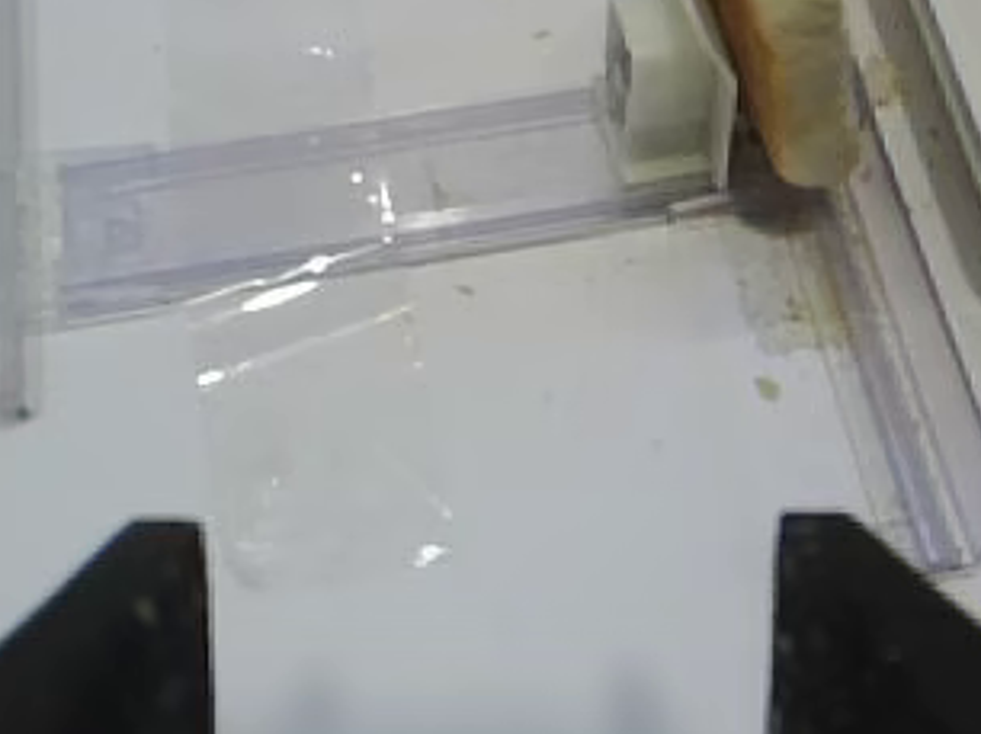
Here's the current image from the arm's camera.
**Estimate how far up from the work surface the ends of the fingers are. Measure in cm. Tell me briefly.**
The drop is 16.1 centimetres.

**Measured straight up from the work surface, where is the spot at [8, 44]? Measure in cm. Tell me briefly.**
It's 0.0 centimetres up.

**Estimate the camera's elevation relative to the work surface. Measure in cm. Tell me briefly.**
The camera is at 28.0 centimetres.

